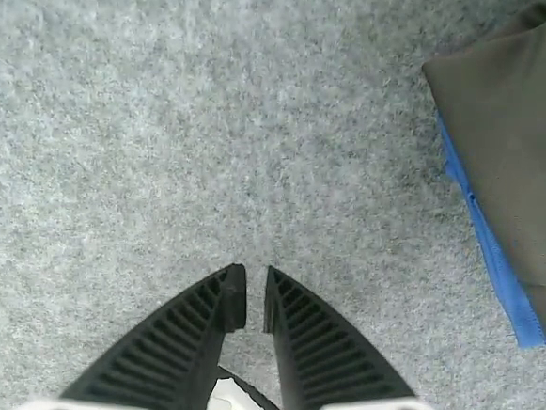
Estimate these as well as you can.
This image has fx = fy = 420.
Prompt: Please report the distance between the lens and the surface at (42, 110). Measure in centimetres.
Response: 21.1

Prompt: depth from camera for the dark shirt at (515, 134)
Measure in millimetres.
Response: 159

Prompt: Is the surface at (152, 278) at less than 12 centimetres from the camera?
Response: nope

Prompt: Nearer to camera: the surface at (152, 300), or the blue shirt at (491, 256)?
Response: blue shirt at (491, 256)

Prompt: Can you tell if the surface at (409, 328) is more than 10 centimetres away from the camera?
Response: yep

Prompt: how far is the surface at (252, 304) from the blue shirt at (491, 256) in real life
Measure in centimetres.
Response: 13.1

